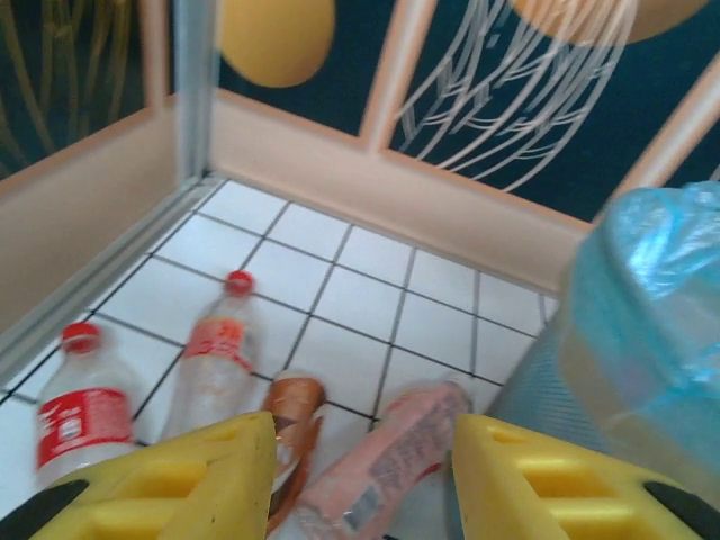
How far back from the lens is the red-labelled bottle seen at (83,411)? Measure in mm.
311 millimeters

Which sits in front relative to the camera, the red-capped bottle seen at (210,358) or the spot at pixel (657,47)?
the red-capped bottle seen at (210,358)

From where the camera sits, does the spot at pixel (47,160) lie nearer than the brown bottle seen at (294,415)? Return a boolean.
false

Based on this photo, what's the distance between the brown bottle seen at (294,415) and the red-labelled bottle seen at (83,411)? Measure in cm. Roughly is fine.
15 centimeters

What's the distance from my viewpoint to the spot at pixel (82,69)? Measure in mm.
431 millimeters

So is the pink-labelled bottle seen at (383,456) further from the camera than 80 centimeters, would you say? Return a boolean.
false

